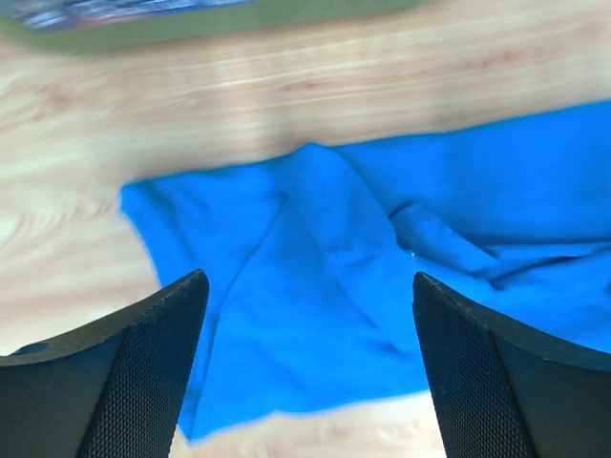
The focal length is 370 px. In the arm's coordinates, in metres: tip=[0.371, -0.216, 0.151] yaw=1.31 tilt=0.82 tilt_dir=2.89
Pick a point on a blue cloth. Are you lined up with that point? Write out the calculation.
Blue cloth: pixel (310, 240)
Where the gripper would land if lowered vertically: (311, 253)
Offset right in the picture ≈ 0.000 m
Offset up in the picture ≈ 0.009 m
Picture right, in the arm's axes = (cos(yaw), sin(yaw)) = (cos(1.31), sin(1.31)) = (0.258, 0.966)
Picture up, in the arm's axes = (-sin(yaw), cos(yaw)) = (-0.966, 0.258)
Move = offset right · picture right + offset up · picture up = 0.000 · (0.258, 0.966) + 0.009 · (-0.966, 0.258) = (-0.009, 0.002) m
Goal = tip + move = (0.371, -0.216) + (-0.009, 0.002) = (0.362, -0.214) m
Distance to move = √((-0.009)² + 0.002²) = 0.009 m
Lined up (within 0.02 m)? 0.009 < 0.02, so yes
